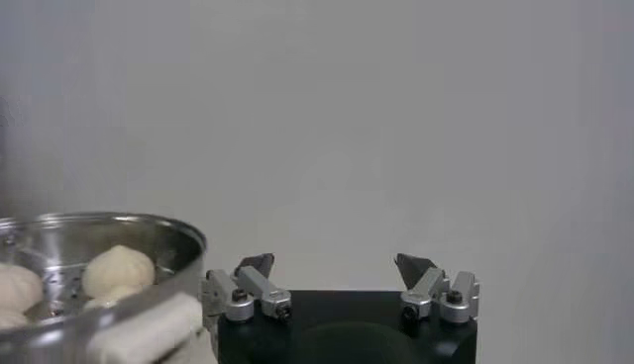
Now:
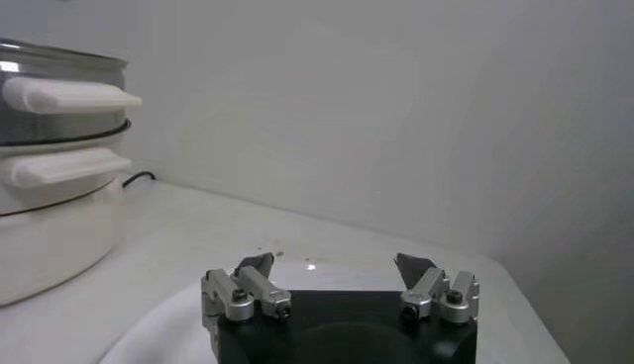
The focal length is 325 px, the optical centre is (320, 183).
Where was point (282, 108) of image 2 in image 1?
[361, 247]
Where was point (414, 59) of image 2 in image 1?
[515, 200]
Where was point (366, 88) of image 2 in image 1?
[456, 230]
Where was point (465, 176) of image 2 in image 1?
[605, 343]
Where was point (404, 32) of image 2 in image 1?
[499, 170]
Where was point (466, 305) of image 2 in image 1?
on the gripper
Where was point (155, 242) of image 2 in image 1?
out of view
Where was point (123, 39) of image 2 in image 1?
[207, 177]
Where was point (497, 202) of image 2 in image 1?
out of view
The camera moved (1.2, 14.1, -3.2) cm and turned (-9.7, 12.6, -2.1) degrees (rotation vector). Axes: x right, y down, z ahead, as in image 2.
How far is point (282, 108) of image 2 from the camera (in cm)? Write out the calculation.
Same point in image 1: (361, 247)
Lens distortion: small
Corrected for the turn = (361, 247) rotated by (9.7, -12.6, 2.1) degrees = (288, 191)
Disparity in y = 191 - 108 = 83 px
Pixels from centre = 191 - 183 = 8 px
Depth = (focal length * move down - pixels from centre * move ahead) / disparity = (325 * 14.1 - 8 * (-3.2)) / 83 = (4582.5 - (-25.6)) / 83 = 4608.1 / 83 = 55.5 cm
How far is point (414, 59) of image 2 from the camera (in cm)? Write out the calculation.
Same point in image 1: (515, 200)
Lens distortion: small
Corrected for the turn = (515, 200) rotated by (9.7, -12.6, 2.1) degrees = (429, 151)
Disparity in y = 151 - 59 = 92 px
Pixels from centre = 151 - 183 = -32 px
Depth = (focal length * move down - pixels from centre * move ahead) / disparity = (325 * 14.1 - (-32) * (-3.2)) / 92 = (4582.5 - 102.4) / 92 = 4480.1 / 92 = 48.7 cm
